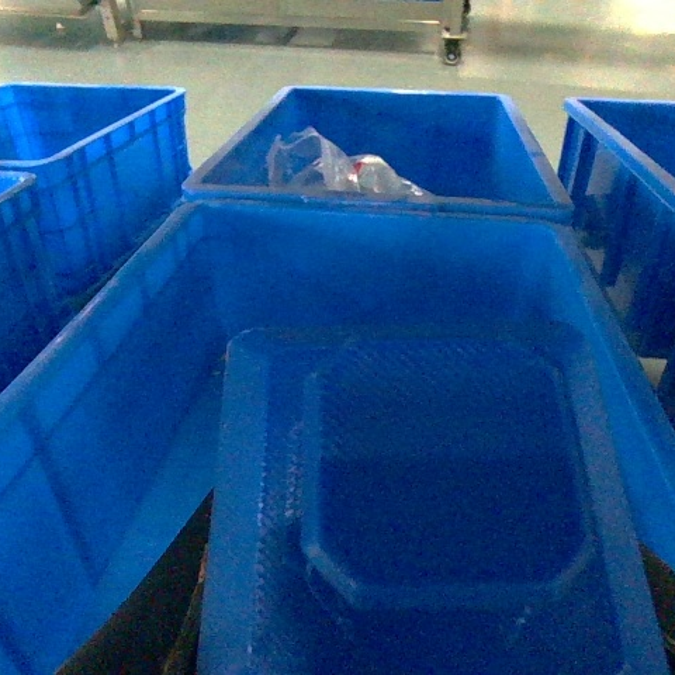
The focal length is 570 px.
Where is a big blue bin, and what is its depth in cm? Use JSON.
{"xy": [355, 498], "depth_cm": 6.2}
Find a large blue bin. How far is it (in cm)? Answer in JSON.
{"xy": [104, 148], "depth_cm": 68.3}
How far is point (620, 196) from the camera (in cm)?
62.4
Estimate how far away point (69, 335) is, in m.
0.317
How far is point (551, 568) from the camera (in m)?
0.061
